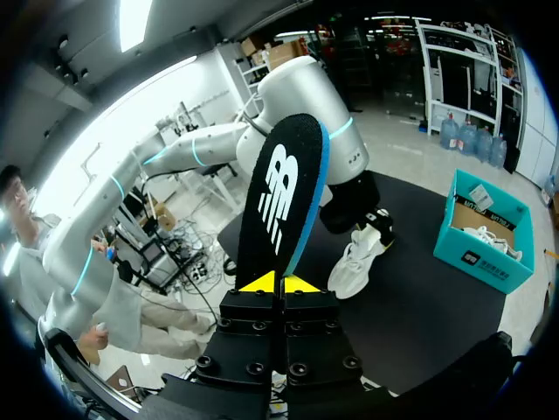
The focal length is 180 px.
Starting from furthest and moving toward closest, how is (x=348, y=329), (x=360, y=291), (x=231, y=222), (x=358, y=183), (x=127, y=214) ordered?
(x=127, y=214)
(x=231, y=222)
(x=360, y=291)
(x=348, y=329)
(x=358, y=183)

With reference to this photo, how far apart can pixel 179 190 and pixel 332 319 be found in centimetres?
410.2

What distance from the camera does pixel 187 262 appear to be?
1775mm

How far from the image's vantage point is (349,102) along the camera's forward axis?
3.500m

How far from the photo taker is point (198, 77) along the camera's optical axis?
3537 mm

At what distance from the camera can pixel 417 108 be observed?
262.2 centimetres

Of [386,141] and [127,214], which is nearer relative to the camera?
[127,214]

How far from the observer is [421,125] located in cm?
211.0

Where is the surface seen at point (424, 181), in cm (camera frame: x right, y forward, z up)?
(155.0, 153.9, 26.8)

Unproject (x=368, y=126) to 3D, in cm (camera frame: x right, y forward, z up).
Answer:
(148.6, 270.2, 136.5)

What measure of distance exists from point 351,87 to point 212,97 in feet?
11.571

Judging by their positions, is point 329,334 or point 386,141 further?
point 386,141

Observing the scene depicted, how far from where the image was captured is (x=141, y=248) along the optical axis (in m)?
1.552

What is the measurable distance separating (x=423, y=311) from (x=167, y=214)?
3.094 m

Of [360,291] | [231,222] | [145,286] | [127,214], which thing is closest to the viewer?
[360,291]

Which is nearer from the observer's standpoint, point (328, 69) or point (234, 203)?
point (234, 203)

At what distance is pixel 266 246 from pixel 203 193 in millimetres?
3112

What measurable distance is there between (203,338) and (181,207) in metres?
2.349

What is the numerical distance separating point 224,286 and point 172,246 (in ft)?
3.211

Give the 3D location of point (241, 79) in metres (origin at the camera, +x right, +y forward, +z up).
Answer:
(-1.094, 4.167, 3.517)

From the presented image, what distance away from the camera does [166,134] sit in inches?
134.83

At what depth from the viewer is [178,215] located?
275.2 cm

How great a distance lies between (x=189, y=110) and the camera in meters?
3.250
